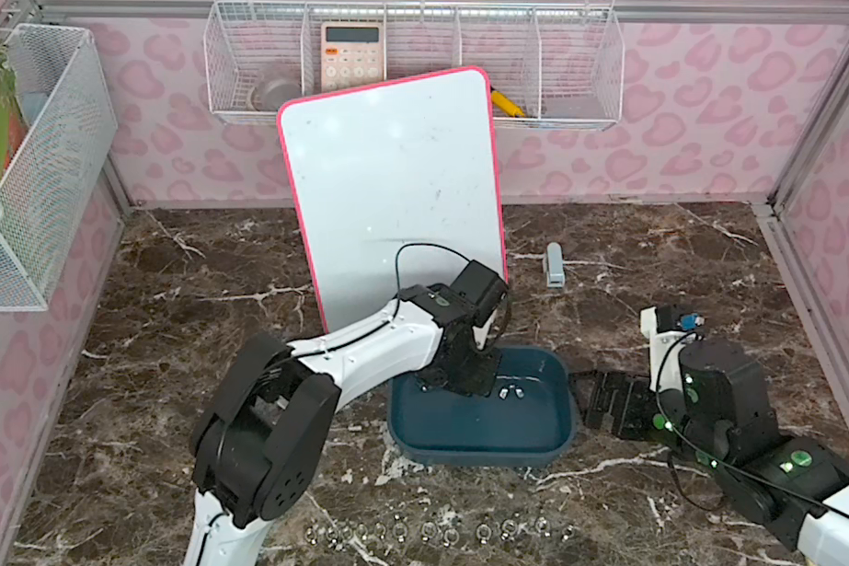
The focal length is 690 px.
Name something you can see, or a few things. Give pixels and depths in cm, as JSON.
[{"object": "pink calculator", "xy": [351, 52], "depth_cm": 96.1}, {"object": "white mesh side basket", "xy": [12, 254], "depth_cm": 74.2}, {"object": "metal bowl in basket", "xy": [266, 96], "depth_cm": 94.7}, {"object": "green paper packets", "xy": [7, 135], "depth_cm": 74.7}]
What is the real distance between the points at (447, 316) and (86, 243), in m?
0.75
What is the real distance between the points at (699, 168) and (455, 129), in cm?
54.4
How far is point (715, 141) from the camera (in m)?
1.18
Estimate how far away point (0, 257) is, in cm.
75.2
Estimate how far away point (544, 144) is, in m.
1.18
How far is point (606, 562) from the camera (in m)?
0.84
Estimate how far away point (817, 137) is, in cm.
112.8
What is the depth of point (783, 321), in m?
1.07
